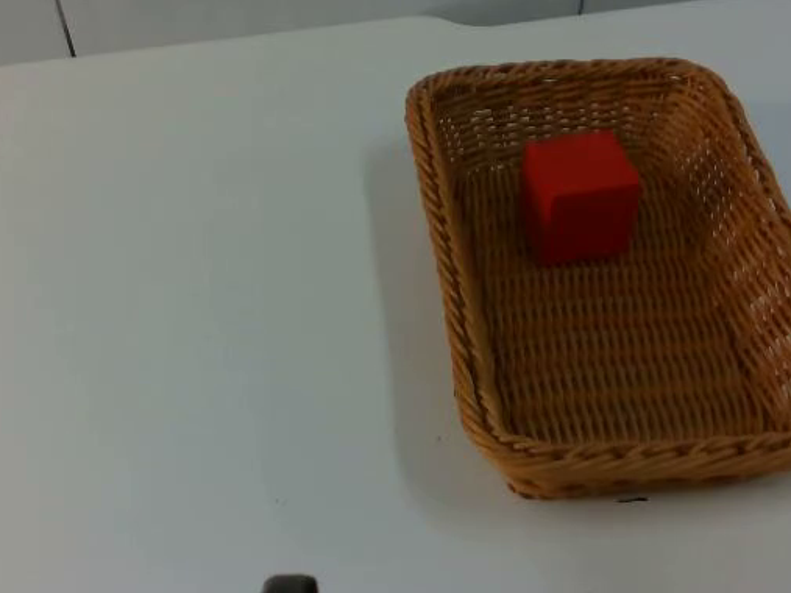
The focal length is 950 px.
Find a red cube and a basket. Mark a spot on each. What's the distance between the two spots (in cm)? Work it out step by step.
Red cube: at (579, 178), depth ≈ 49.8 cm
Basket: at (670, 362), depth ≈ 48.6 cm
Difference across the image ≈ 10.5 cm
Depth difference = 49.8 - 48.6 = 1.2 cm
Total distance = √(difference across the image² + depth difference²) = √(10.5² + 1.2²) = 10.6 cm
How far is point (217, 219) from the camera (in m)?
0.588
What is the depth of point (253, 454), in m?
0.472
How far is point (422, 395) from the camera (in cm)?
49.5
